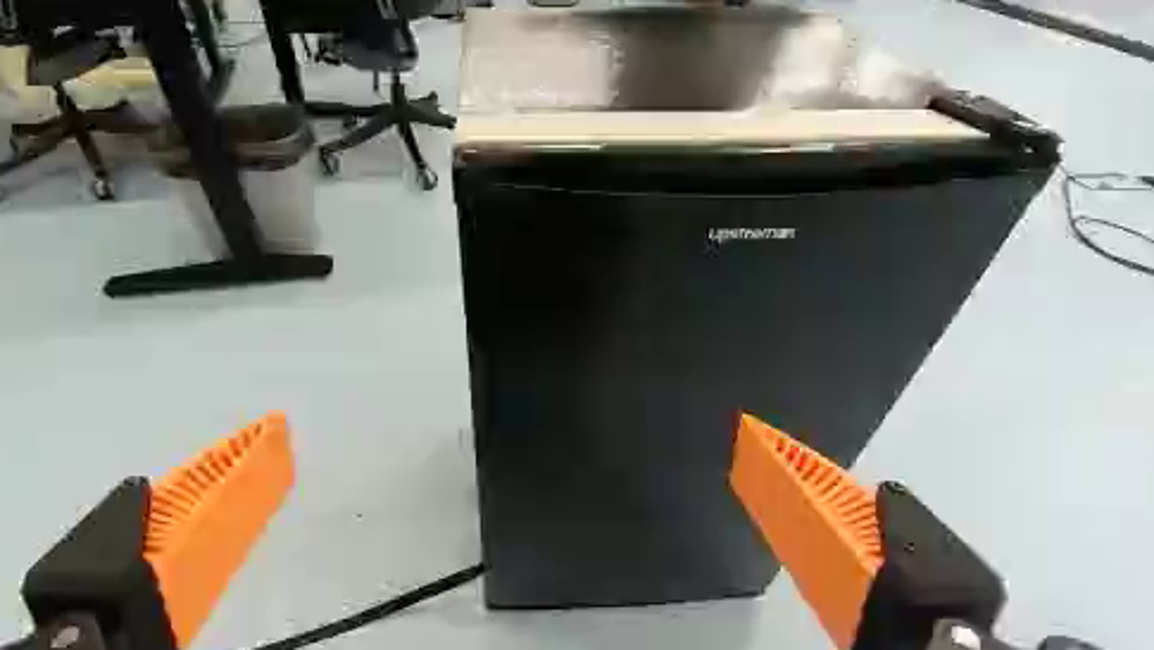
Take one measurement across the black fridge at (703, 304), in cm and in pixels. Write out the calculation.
True size ≈ 45.5 cm
Endpoints: (466, 312), (968, 296)
Size in pixels = √((968 − 466)² + (312 − 296)²) = 502 px
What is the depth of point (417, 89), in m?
2.59
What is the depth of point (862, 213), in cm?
44.6
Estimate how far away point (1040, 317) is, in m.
1.49
